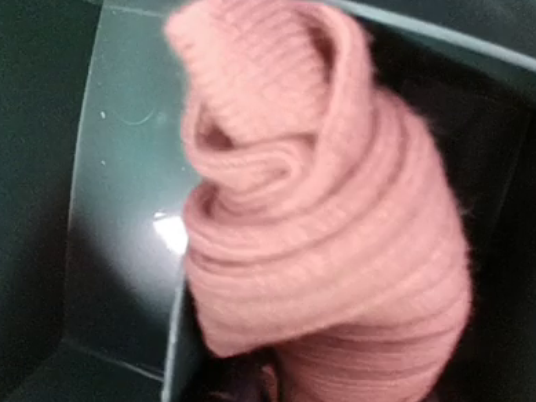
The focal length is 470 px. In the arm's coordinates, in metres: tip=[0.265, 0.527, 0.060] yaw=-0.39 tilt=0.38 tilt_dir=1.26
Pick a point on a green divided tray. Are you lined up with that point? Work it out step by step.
Green divided tray: at (61, 344)
Going straight down, the gripper lands at: (327, 372)
Gap right in the image ≈ -0.094 m
Gap up in the image ≈ -0.031 m (as if seen from straight overhead; perspective puts the point's pixel above the landing spot)
Image right, in the arm's axes = (cos(yaw), sin(yaw)) = (cos(-0.39), sin(-0.39)) = (0.925, -0.380)
Image up, in the arm's axes = (-sin(yaw), cos(yaw)) = (0.380, 0.925)
Move = gap right × image right + gap up × image up = -0.094 × (0.925, -0.380) + (-0.031) × (0.380, 0.925) = (-0.099, 0.007) m
Target = tip + move = (0.265, 0.527) + (-0.099, 0.007) = (0.166, 0.534) m
Length of the move = √((-0.099)² + 0.007²) = 0.099 m
Lined up (within 0.02 m)? 0.099 ≥ 0.02, so no
